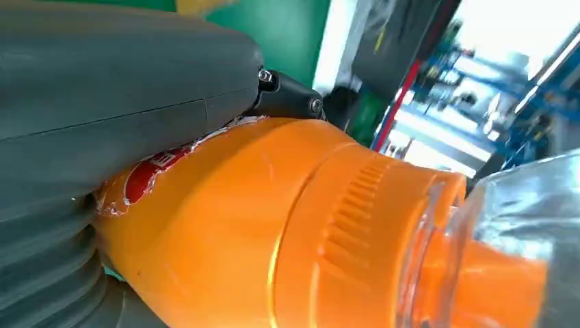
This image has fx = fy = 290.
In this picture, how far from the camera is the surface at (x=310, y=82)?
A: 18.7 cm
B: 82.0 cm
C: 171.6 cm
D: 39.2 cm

B

